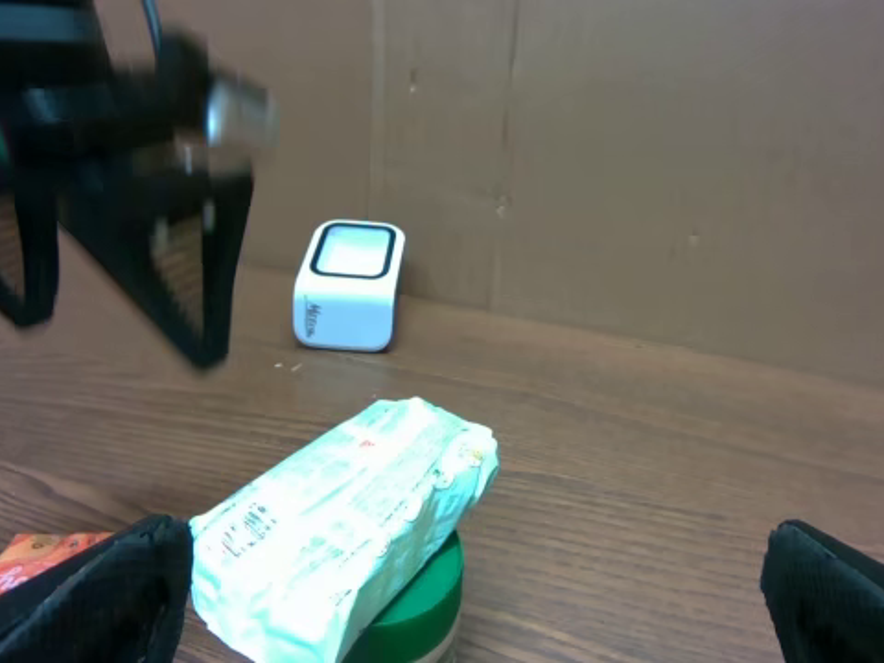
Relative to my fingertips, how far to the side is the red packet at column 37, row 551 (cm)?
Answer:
Estimate: 21.3 cm left.
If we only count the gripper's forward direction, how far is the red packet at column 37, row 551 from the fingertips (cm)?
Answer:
About 14.0 cm along the axis.
